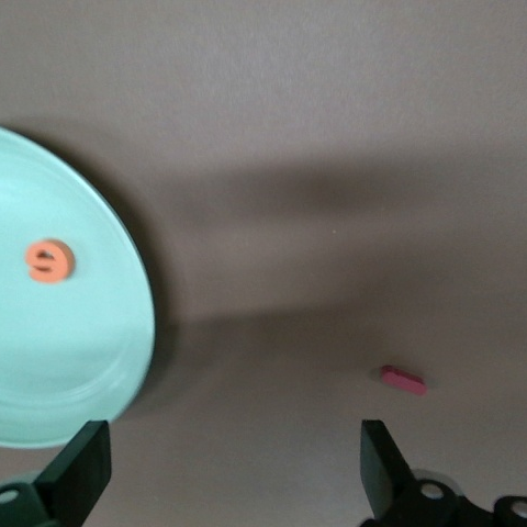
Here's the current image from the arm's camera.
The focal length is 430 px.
Along the direction of approach, how far does the green plate @ column 12, row 370 lie ahead of the tips? Measure in metres. Return JSON. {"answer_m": 0.107}
Gripper needs to go left or right to reach the green plate @ column 12, row 370? Return JSON. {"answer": "left"}
